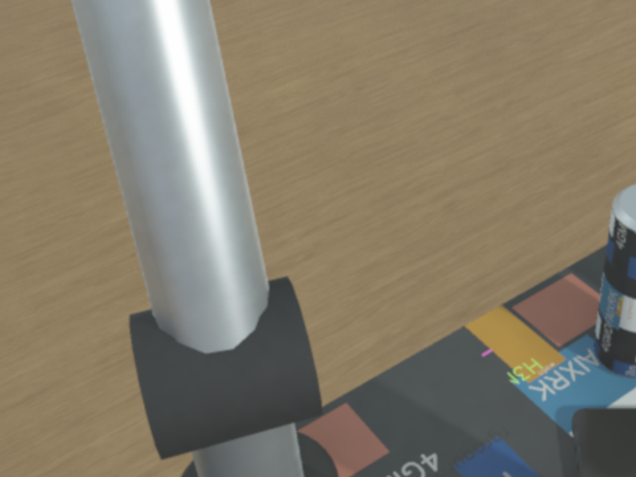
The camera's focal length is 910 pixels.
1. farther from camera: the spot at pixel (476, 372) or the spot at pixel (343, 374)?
spot at pixel (343, 374)
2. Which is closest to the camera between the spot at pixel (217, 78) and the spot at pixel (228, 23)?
spot at pixel (217, 78)
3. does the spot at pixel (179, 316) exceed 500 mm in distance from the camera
No.
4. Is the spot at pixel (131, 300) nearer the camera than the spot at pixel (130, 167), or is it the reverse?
spot at pixel (130, 167)
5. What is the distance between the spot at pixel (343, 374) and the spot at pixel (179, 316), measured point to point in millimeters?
1261
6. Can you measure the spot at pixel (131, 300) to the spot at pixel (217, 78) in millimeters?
1524
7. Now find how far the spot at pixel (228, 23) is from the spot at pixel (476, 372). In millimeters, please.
2340
